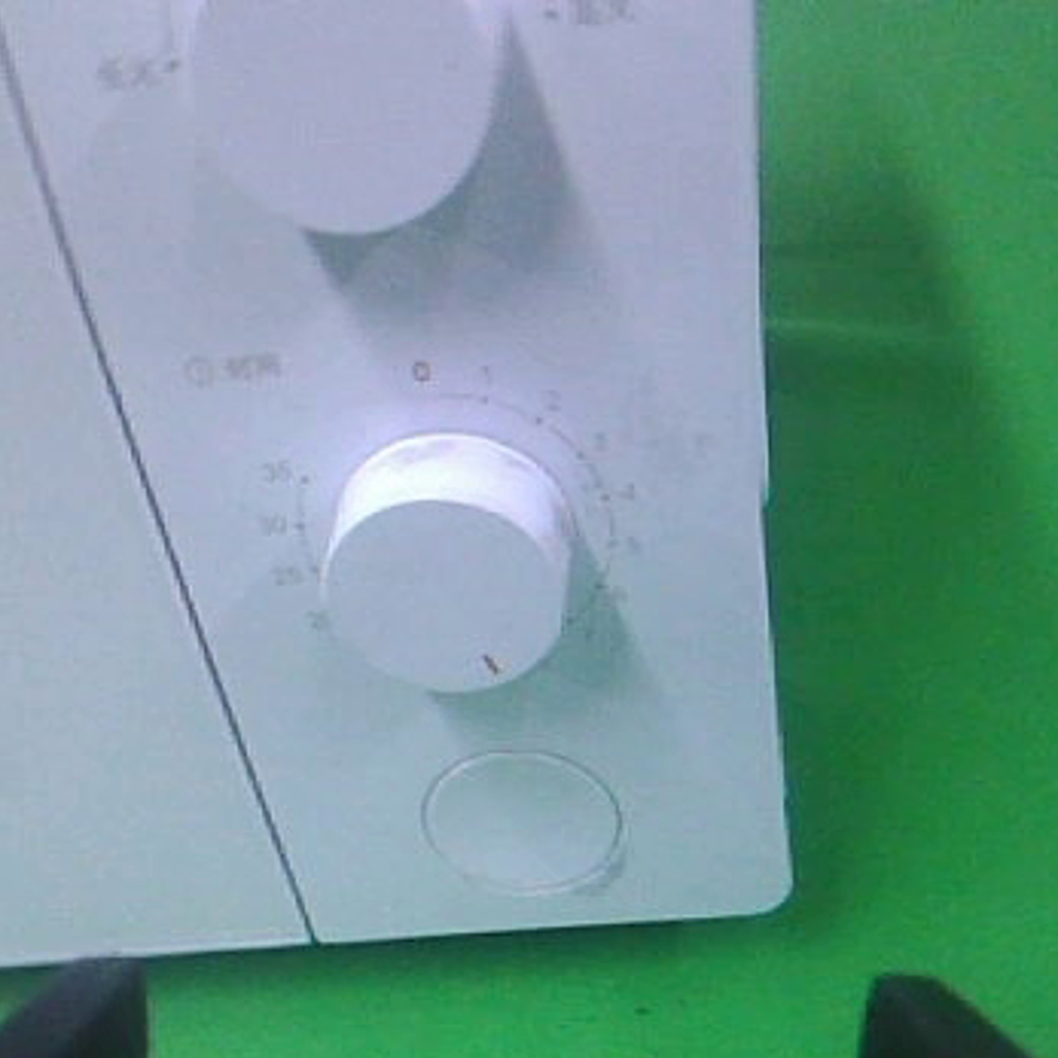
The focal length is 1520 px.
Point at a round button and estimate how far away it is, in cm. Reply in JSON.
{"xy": [346, 108], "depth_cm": 18.0}
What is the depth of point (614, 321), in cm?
20.9
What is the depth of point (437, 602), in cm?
22.1
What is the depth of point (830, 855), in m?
0.311
